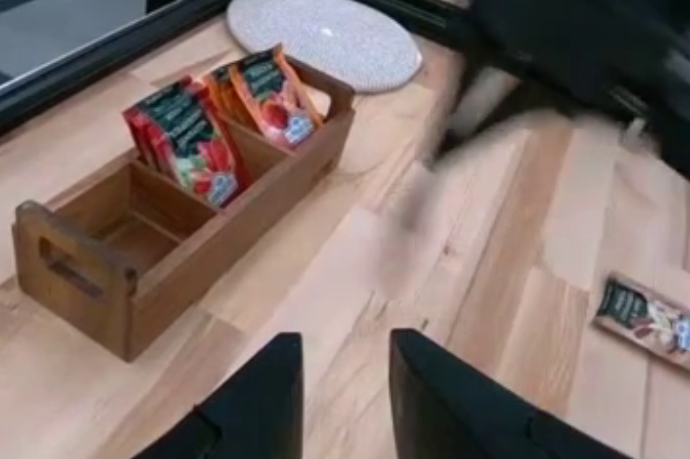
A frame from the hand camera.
What distance is the wooden tray @ (x=133, y=237) from the robot's fingertips in mm?
291 mm.

